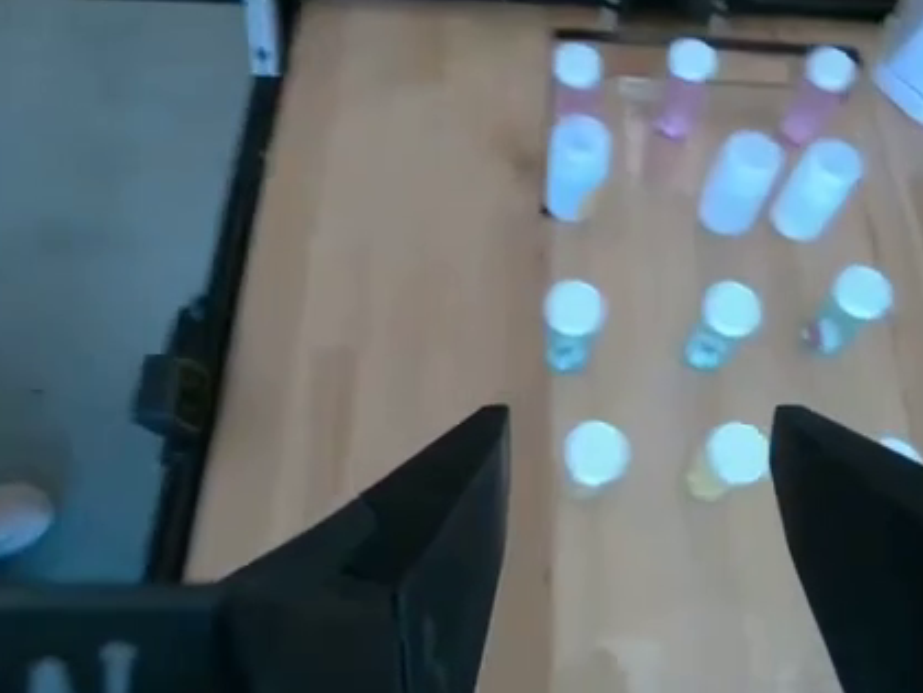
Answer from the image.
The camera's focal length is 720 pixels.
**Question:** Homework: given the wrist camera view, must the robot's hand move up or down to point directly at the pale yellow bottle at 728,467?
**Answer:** down

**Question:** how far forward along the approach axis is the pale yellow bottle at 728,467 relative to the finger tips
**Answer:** approx. 172 mm

